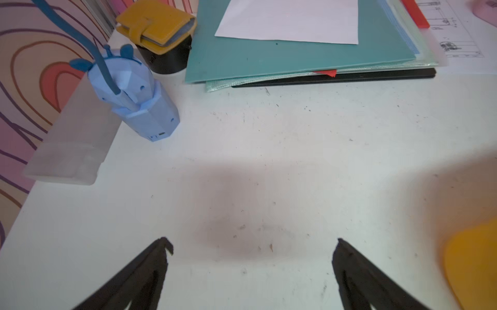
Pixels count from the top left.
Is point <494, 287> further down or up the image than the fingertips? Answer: Down
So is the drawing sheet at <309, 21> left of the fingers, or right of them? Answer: Right
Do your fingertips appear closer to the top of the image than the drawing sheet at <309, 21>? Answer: No
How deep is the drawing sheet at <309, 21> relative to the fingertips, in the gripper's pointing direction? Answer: Approx. 26.2 cm
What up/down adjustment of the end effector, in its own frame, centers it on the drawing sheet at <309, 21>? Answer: 13.7 cm up
